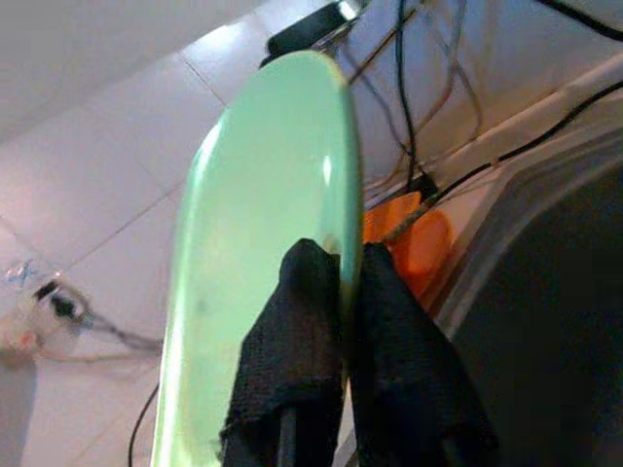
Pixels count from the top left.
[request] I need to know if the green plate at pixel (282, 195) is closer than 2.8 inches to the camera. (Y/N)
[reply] N
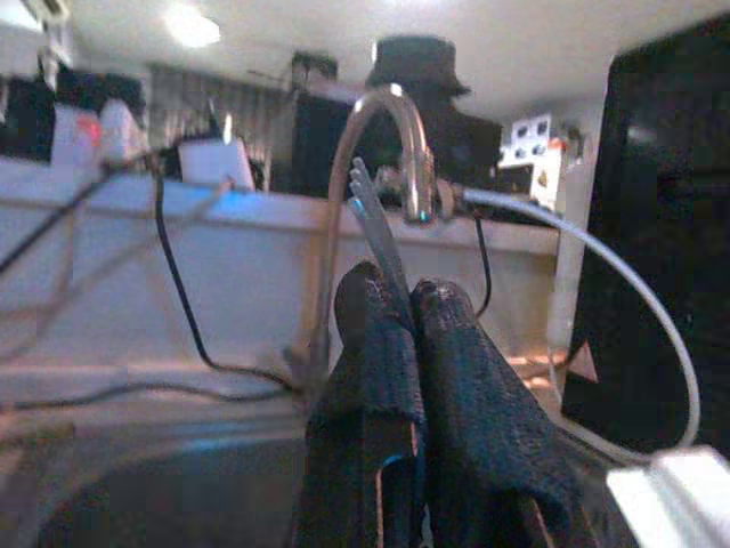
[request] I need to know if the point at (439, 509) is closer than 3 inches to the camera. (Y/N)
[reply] Y
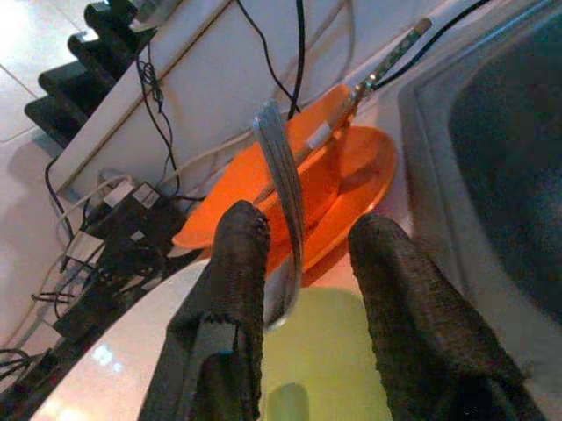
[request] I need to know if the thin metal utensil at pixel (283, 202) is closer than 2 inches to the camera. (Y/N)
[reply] N
